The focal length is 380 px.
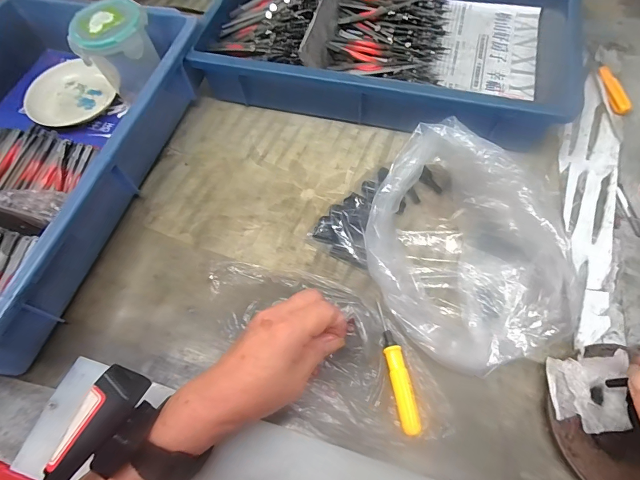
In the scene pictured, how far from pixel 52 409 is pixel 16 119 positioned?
36.6cm

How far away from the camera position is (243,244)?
395 millimetres

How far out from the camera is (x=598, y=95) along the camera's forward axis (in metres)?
0.454

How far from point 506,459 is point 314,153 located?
13.90 inches

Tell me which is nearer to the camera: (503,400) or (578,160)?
(503,400)

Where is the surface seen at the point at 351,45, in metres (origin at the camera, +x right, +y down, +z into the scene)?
(0.038, -0.230, 0.447)

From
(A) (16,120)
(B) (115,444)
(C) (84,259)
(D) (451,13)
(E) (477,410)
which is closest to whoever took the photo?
(B) (115,444)

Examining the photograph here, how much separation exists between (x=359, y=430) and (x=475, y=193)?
231 mm

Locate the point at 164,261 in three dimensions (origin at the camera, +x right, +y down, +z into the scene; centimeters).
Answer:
(-16.2, 2.3, 39.0)

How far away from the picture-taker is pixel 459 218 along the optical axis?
39.1cm

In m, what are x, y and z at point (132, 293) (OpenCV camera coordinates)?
(-0.185, 0.053, 0.370)

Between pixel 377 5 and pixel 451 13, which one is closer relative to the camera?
pixel 377 5

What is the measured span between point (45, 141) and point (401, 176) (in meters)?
0.405

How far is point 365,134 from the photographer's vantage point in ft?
1.510

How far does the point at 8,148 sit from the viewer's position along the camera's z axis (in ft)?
1.417

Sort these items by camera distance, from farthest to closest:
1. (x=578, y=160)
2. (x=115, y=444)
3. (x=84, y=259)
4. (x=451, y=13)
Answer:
(x=451, y=13)
(x=578, y=160)
(x=84, y=259)
(x=115, y=444)

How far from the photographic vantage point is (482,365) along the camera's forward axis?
29.9cm

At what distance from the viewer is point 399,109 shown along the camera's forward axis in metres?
0.438

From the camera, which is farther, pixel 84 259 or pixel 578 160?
pixel 578 160

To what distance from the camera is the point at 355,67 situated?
43.9cm

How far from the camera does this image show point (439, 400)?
1.012ft

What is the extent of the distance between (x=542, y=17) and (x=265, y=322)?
22.38 inches

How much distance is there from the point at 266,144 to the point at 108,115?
0.694 feet
